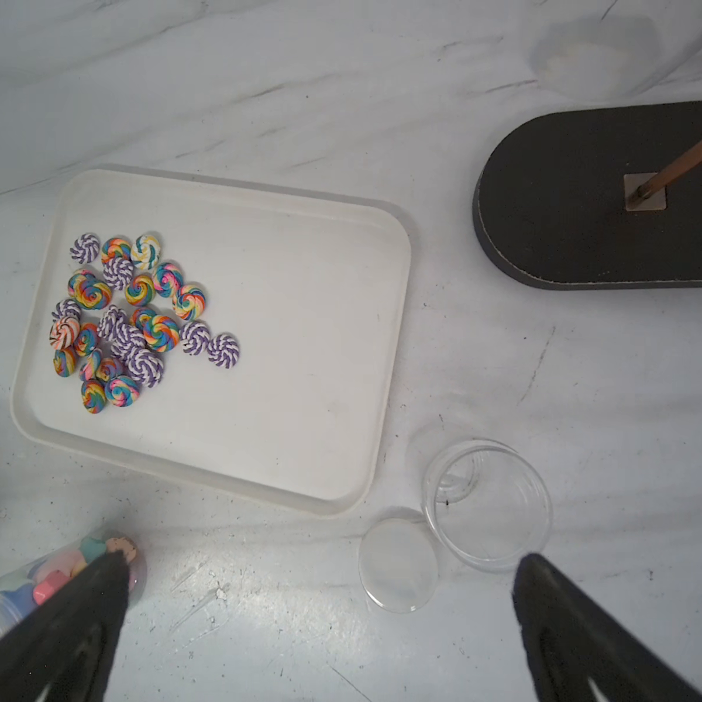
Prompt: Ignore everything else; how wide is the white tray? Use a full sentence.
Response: Side to side, the width of the white tray is about 0.315 m.

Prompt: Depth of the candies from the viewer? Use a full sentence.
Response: Measured from the camera, the candies is 0.326 m away.

